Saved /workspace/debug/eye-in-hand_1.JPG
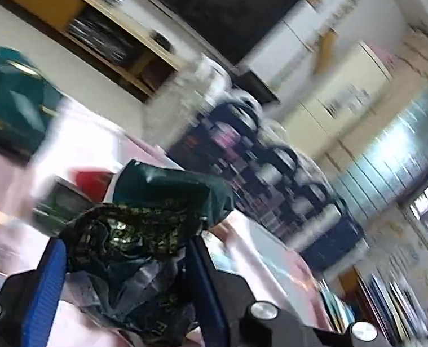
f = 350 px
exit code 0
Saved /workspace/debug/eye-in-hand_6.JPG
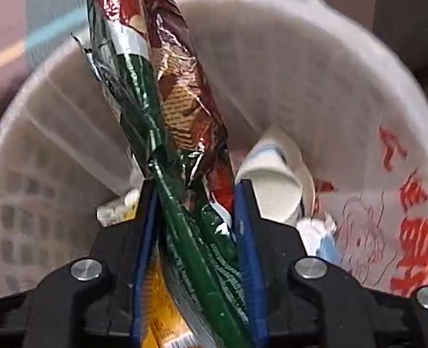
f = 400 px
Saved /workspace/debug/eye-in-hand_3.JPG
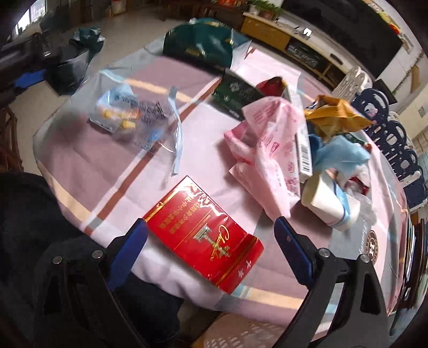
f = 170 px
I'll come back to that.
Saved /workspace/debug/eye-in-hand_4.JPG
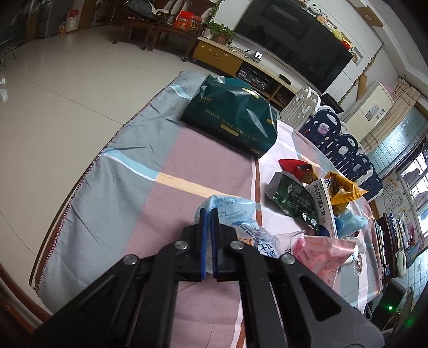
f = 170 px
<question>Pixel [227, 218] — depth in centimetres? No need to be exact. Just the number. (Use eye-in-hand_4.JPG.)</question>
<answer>13</answer>
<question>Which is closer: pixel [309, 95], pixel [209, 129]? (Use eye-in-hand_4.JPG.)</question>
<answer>pixel [209, 129]</answer>
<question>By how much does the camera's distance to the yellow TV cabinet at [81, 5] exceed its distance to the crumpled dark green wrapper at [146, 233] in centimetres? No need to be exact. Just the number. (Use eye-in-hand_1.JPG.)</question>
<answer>180</answer>
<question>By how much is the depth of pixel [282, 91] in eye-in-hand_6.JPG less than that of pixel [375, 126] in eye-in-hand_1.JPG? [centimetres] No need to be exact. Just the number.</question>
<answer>271</answer>
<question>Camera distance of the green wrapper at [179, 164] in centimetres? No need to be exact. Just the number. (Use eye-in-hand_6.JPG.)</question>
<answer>10</answer>
